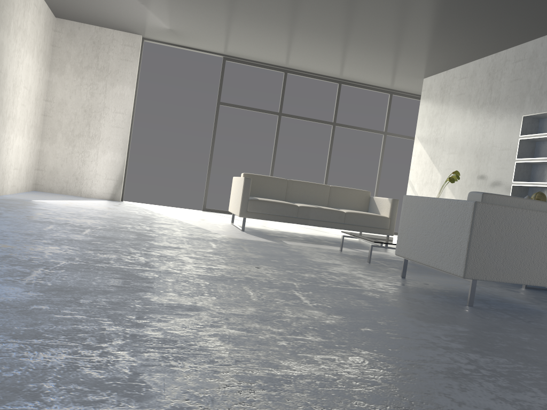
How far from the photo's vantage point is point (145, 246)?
318cm

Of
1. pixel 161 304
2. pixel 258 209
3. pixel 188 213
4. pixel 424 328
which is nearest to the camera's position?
pixel 161 304

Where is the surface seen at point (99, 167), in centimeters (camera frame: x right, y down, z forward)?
(-259, -56, 703)

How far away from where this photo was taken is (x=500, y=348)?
1882mm

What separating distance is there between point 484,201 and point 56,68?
6.26 metres

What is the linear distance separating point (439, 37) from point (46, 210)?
4636 millimetres

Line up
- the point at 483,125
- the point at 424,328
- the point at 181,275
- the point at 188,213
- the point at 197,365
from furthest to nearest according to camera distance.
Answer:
1. the point at 188,213
2. the point at 483,125
3. the point at 181,275
4. the point at 424,328
5. the point at 197,365

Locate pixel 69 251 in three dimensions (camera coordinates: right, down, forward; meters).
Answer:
(-1.14, 0.26, 2.64)

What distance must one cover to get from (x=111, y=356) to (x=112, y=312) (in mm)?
403

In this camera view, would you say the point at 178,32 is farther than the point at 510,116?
Yes

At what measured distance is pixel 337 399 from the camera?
1196 mm

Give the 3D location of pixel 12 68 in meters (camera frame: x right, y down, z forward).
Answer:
(-2.87, -1.50, 5.20)

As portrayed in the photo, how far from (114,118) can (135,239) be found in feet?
13.6

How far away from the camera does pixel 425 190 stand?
22.3 ft

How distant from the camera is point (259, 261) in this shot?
3.25m

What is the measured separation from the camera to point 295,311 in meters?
2.02

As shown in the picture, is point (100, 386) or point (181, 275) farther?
point (181, 275)

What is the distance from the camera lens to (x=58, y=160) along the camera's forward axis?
22.6 ft

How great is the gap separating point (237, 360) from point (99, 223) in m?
3.06

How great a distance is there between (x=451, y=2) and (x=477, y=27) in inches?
27.3

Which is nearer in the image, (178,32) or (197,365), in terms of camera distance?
(197,365)

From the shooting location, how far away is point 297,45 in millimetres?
6489

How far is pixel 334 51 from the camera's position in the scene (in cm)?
652
